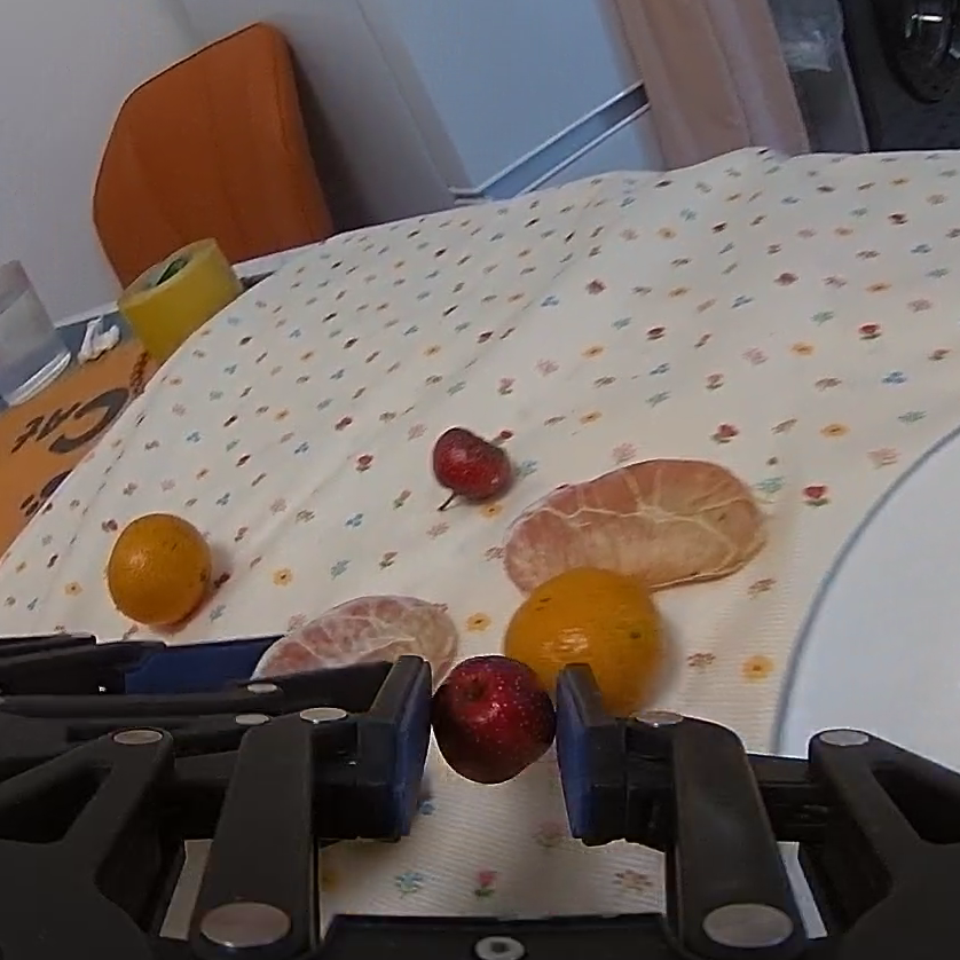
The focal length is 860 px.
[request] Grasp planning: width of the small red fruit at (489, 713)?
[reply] About 1.9 centimeters
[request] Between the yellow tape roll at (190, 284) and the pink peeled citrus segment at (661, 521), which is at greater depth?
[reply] The yellow tape roll
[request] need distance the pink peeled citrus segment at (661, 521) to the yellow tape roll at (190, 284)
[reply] About 38.8 centimeters
